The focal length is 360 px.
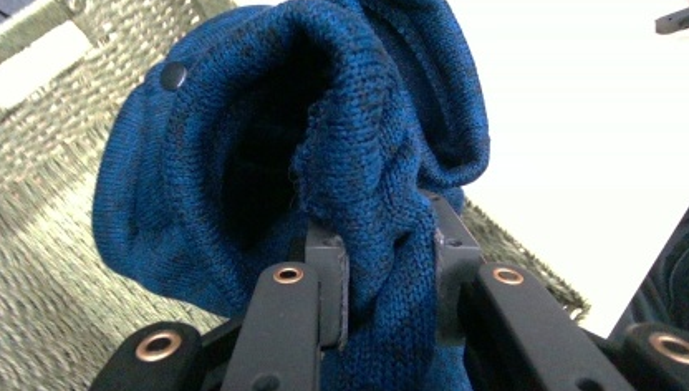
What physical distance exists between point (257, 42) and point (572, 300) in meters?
0.209

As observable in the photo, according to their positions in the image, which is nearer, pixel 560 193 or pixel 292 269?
pixel 292 269

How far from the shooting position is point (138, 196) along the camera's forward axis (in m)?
0.120

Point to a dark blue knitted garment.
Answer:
(267, 163)

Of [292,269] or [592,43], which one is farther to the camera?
[592,43]

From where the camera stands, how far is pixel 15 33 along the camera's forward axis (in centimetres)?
23.8

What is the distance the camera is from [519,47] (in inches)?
14.49

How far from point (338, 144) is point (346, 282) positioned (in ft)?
0.102

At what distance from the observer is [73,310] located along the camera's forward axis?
0.294 m

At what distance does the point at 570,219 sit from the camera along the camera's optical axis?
329 mm

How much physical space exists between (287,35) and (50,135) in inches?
13.16

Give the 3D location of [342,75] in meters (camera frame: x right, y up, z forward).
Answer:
(-0.001, 0.024, 0.073)

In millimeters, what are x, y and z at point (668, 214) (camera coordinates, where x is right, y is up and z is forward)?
(301, -18, 331)

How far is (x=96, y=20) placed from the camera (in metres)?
0.269

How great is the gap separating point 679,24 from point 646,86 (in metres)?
0.069

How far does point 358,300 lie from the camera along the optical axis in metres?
0.084

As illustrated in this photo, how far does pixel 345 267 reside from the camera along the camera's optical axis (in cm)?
8.2

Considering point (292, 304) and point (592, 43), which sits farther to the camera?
point (592, 43)
